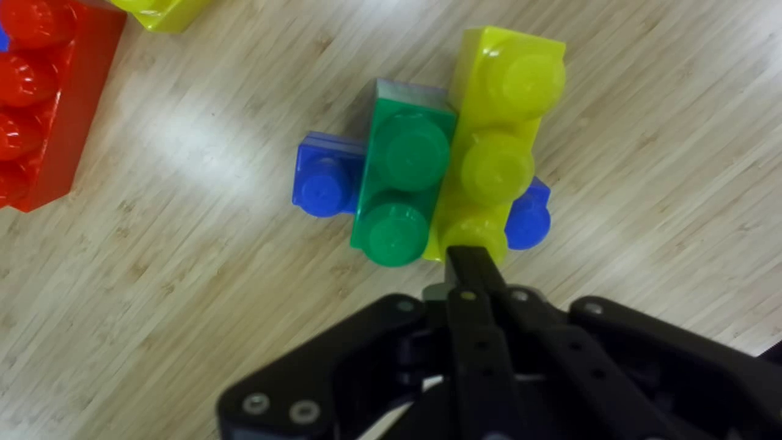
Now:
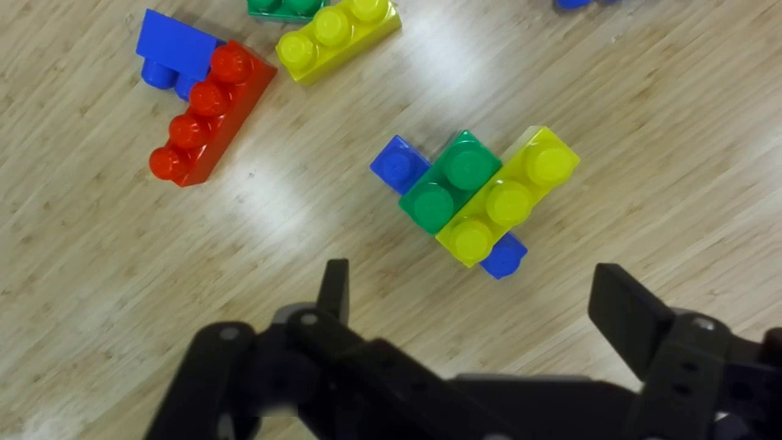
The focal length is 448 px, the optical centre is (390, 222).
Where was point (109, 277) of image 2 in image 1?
out of view
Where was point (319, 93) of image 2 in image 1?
[199, 40]
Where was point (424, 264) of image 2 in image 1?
hidden
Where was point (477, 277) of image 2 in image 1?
hidden
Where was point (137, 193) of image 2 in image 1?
out of view
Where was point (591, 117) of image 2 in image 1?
[585, 22]
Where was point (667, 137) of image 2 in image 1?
[687, 38]
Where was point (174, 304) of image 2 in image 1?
[79, 350]
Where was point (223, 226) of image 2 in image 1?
[114, 245]
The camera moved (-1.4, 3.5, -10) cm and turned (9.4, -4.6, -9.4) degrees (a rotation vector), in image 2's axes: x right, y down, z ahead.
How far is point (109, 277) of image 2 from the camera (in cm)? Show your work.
In image 1: out of view, so can't triangulate
Estimated depth: about 44.9 cm
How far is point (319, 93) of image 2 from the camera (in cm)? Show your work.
In image 1: (199, 40)
Lens distortion: small
Corrected for the turn = (199, 40) rotated by (-9.4, 4.6, 9.4) degrees = (273, 101)
Shift in x = 273 - 319 = -46 px
Pixels from centre = 273 - 390 = -117 px
Depth = (focal length * move right - pixels from centre * move ahead) / shift = (448 * (-1.4) - (-117) * (-10)) / (-46) = (-627.2 - 1170) / (-46) = -1797.2 / (-46) = 39.1 cm
